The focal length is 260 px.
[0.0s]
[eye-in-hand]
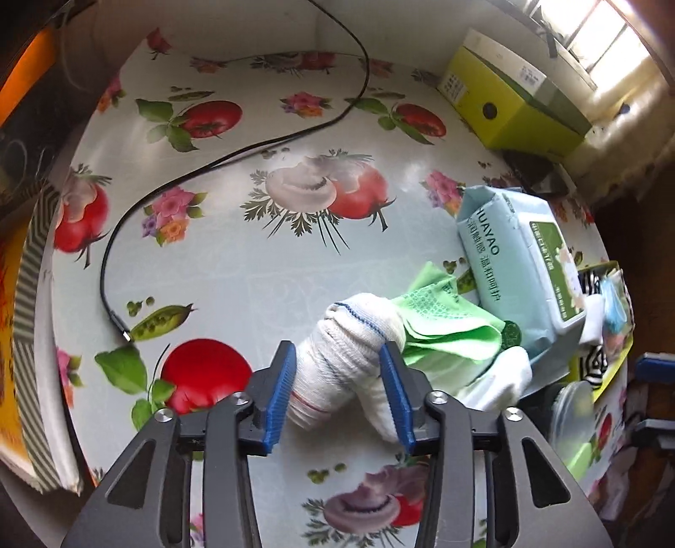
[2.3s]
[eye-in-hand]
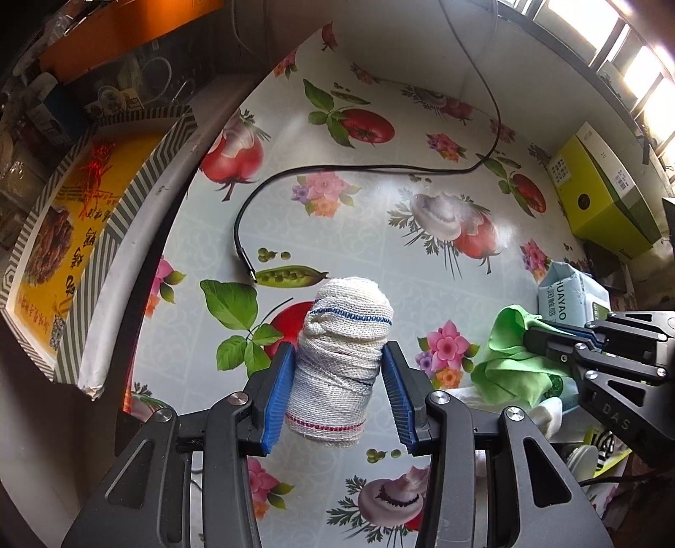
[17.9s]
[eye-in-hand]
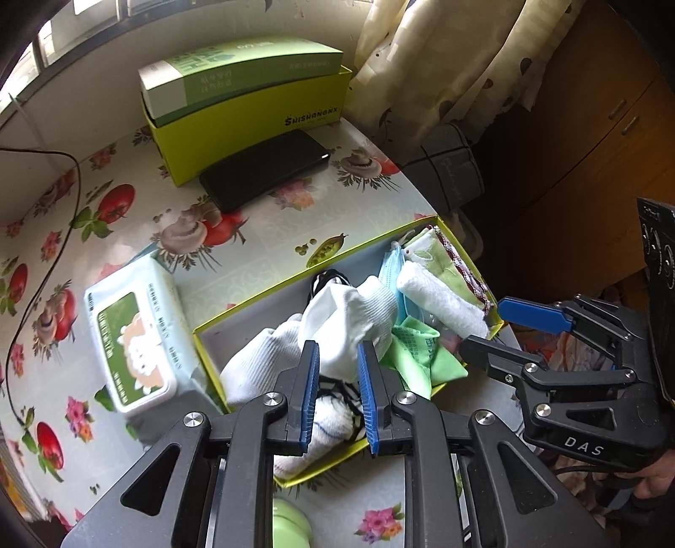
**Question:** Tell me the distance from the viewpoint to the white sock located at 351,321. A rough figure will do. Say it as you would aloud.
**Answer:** seven inches

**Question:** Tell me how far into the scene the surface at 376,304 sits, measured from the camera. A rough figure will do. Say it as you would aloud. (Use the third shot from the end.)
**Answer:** five inches

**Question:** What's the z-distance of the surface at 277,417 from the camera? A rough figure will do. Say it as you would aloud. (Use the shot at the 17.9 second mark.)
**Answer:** three inches

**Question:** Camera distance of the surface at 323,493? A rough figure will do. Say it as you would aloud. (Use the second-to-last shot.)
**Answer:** six inches

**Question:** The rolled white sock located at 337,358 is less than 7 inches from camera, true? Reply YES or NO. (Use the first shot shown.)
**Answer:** YES

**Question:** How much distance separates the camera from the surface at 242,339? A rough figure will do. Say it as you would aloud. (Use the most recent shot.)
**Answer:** nine inches

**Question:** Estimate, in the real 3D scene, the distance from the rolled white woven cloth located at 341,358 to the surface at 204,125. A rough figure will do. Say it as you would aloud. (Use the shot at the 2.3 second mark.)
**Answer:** thirteen inches

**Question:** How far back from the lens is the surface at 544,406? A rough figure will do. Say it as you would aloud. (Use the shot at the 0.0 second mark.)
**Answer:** six inches

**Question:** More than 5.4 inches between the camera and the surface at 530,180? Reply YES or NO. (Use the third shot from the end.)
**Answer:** YES

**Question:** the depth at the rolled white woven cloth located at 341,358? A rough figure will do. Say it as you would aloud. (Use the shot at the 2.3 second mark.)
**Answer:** four inches

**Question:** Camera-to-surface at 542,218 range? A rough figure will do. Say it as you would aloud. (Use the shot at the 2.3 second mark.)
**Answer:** ten inches

